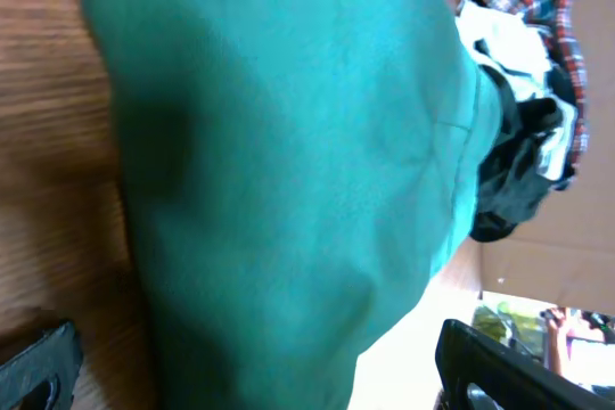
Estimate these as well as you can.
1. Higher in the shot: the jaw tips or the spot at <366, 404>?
the jaw tips
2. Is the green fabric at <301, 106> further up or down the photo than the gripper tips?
up
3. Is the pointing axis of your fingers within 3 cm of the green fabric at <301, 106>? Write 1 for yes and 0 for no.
0
